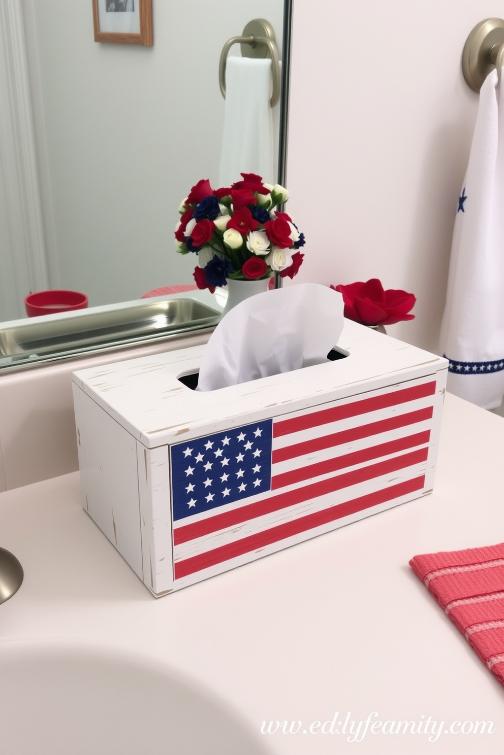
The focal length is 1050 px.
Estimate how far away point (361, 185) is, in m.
0.991
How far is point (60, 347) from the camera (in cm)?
83.5
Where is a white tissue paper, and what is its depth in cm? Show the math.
Pixel: (272, 334)
Edge pixels: (199, 371), (341, 301)
Apparent size = √((341 − 199)² + (371 − 301)²) = 158 px
Physical size ≈ 11.9 cm
Distance = focal length × physical size ÷ apparent size = 1050 × 11.9 ÷ 158 = 79.1 cm
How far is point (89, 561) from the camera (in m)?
0.754
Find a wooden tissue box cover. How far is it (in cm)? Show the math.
Pixel: (251, 453)
Edge pixels: (82, 489), (441, 411)
Apparent size = √((441 − 82)² + (489 − 411)²) = 367 px
Physical size ≈ 26.4 cm
Distance = focal length × physical size ÷ apparent size = 1050 × 26.4 ÷ 367 = 75.5 cm
